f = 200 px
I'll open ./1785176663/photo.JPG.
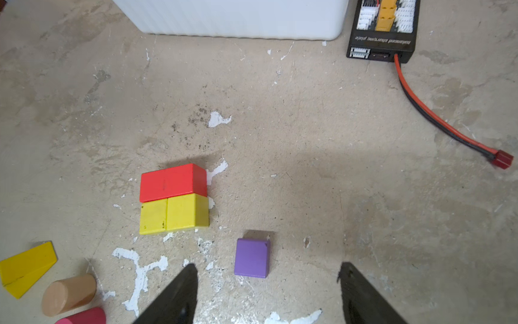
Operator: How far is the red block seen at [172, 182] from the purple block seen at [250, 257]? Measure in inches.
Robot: 4.2 in
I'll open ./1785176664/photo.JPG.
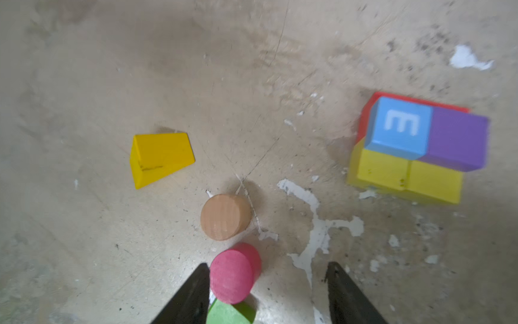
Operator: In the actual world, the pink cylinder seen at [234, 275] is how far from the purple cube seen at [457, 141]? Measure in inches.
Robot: 6.0 in
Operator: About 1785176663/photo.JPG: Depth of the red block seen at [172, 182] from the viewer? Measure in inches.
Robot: 8.3 in
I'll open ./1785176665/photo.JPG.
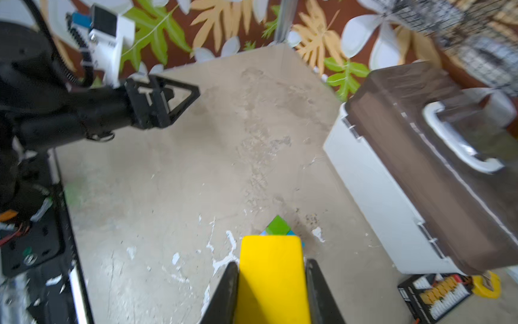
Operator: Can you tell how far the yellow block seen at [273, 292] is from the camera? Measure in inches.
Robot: 3.3 in
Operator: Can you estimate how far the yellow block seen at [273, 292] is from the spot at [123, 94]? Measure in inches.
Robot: 12.3 in
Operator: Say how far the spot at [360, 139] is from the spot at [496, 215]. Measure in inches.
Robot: 7.9 in
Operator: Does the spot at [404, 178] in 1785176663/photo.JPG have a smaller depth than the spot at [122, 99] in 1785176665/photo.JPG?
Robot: yep
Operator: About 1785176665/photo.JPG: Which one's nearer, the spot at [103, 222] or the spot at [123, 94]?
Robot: the spot at [123, 94]
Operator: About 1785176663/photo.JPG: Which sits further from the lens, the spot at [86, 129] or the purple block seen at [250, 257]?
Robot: the spot at [86, 129]
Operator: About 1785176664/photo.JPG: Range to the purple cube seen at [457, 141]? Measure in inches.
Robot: 4.3 in
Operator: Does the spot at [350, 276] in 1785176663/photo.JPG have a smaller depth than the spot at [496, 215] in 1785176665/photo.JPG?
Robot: yep
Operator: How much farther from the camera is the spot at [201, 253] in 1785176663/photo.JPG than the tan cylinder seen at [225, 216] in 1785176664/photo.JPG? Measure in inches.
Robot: 3.0 in
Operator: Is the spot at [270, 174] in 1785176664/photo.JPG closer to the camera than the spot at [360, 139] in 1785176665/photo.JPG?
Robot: yep
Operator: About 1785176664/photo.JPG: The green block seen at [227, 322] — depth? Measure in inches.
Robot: 5.5 in
